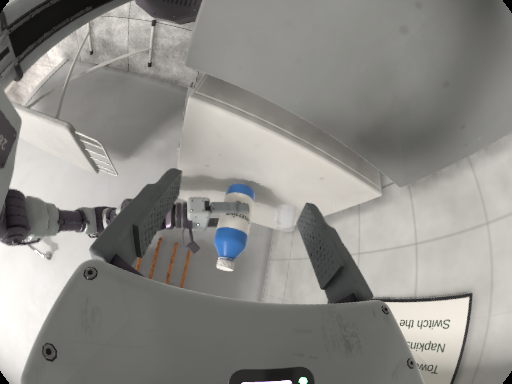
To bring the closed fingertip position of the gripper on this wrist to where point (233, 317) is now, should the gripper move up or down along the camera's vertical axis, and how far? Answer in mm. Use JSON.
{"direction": "down", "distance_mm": 25}

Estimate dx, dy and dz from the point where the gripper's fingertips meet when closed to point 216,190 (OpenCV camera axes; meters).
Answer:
(-0.127, -0.010, 0.498)

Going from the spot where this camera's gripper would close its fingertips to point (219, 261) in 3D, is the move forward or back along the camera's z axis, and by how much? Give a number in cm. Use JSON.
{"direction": "forward", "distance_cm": 25.3}

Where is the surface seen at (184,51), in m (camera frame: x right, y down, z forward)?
(-0.457, -0.899, 0.909)

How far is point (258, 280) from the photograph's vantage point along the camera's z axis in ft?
3.204

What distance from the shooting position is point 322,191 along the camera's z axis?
514 mm

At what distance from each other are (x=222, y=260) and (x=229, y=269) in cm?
2.7

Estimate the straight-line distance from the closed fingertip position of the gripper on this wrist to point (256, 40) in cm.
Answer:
20.3

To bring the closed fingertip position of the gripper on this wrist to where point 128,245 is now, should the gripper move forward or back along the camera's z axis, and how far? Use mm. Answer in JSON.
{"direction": "back", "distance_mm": 79}

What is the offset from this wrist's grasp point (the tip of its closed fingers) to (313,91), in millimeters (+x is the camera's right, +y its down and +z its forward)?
(96, -155, 98)

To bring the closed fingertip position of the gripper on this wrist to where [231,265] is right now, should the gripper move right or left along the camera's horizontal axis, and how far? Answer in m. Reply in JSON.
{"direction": "left", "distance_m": 0.045}

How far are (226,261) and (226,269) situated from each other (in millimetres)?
25

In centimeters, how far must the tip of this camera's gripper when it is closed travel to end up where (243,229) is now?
30.1

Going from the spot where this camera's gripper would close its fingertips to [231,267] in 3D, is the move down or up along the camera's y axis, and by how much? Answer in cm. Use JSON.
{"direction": "down", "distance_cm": 16.4}

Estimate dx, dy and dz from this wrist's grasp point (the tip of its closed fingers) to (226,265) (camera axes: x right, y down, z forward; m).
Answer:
(-0.055, 0.157, 0.245)

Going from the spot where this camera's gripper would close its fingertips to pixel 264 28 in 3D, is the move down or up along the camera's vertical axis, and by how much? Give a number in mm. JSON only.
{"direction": "up", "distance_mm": 205}

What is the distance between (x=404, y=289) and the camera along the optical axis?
326mm

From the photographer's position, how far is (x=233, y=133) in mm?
366

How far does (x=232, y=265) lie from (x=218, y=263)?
0.105 feet

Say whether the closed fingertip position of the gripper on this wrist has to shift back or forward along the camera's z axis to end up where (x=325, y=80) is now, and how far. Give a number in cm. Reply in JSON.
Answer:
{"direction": "forward", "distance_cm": 7.6}
